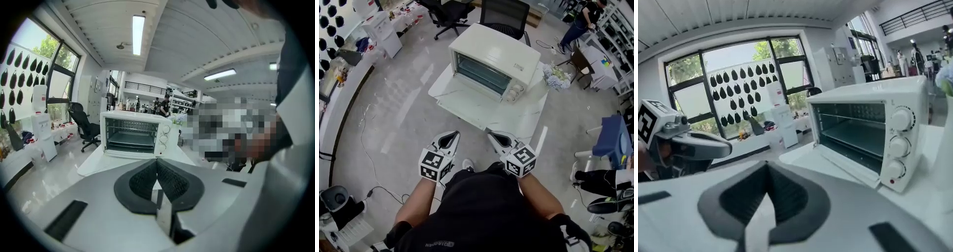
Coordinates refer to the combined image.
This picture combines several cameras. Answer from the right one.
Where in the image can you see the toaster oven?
[870,134]

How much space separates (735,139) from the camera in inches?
86.56

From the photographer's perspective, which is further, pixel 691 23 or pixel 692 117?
pixel 692 117

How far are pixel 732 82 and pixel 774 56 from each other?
1260 millimetres

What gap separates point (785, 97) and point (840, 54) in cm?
180.7

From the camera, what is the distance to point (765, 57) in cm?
229.9

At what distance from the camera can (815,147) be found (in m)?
0.559

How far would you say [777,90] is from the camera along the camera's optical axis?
6.448 feet

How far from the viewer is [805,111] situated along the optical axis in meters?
2.913

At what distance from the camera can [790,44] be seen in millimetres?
2522

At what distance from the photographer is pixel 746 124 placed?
7.873 feet

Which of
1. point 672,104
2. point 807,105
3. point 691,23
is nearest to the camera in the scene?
point 807,105

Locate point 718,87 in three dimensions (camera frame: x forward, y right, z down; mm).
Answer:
(1913, -1688, -842)

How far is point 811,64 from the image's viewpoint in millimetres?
2650

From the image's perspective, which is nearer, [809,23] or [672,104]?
[672,104]

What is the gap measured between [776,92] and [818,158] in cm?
171.4

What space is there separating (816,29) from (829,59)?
1337mm

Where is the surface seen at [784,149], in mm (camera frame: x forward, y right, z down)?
(2209, -208, 484)
